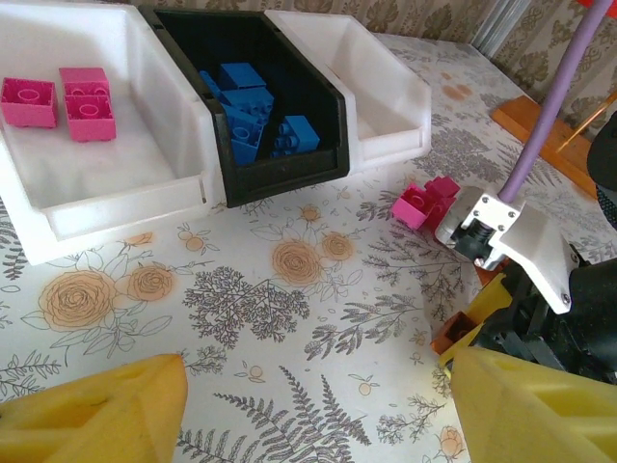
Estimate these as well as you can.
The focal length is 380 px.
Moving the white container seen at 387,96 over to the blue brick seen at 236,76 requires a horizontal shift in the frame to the left.
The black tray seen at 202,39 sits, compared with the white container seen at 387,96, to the left in the photo.
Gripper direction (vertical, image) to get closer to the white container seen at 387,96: up.
